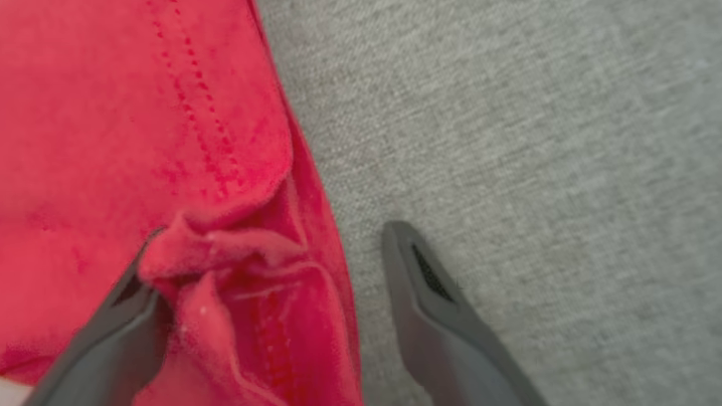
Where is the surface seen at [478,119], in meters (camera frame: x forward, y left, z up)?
(0.099, -0.021, 0.016)

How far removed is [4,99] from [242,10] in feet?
0.195

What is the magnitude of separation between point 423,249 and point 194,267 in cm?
4.1

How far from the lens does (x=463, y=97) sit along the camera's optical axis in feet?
0.327

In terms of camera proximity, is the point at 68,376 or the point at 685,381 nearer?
the point at 68,376

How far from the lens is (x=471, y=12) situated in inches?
4.02

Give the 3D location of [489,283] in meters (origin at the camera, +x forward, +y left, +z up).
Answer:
(0.094, -0.022, -0.014)

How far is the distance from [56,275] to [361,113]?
0.248 ft

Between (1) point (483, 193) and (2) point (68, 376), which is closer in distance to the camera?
(2) point (68, 376)

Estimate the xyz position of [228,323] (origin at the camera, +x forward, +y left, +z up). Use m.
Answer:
(0.083, 0.023, -0.021)

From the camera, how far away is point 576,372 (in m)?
0.091

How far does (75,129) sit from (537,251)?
95mm

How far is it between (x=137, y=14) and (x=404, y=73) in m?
0.056

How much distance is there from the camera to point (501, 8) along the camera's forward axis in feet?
0.332

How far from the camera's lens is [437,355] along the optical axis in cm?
7.9

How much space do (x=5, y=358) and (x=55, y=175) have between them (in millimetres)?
43

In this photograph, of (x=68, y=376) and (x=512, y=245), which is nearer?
(x=68, y=376)

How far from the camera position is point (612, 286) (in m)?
0.092

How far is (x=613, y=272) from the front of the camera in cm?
9.2

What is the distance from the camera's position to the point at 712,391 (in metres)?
0.087

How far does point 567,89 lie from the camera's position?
0.097 metres
